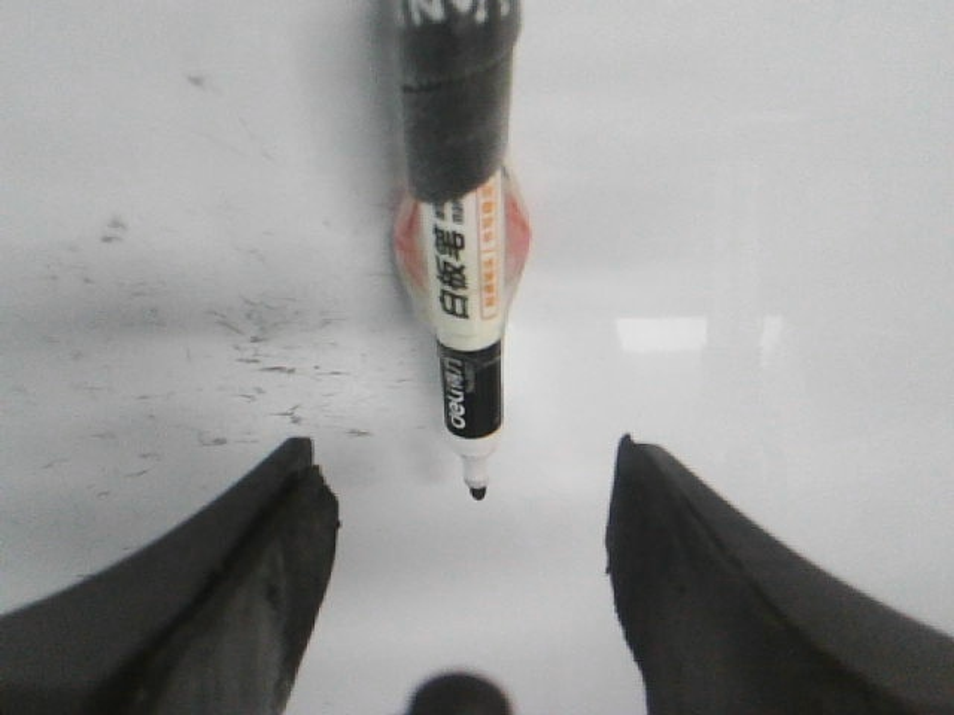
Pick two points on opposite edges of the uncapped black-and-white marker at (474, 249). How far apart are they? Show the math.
Physical size ≈ 2.9 cm
Endpoints: (394, 249), (528, 249)
Size in pixels = 528 - 394 = 134 px
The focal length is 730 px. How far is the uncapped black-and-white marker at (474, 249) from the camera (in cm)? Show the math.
Distance from the camera = focal length · physical size / size in pixels = 730 · 2.9 / 134 = 15.8 cm
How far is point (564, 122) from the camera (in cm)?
15.1
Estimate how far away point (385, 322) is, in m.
0.18
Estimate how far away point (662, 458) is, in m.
0.11
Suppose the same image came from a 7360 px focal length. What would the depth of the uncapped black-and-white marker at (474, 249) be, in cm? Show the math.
Distance from the camera = focal length · physical size / size in pixels = 7360 · 2.9 / 134 = 159.3 cm
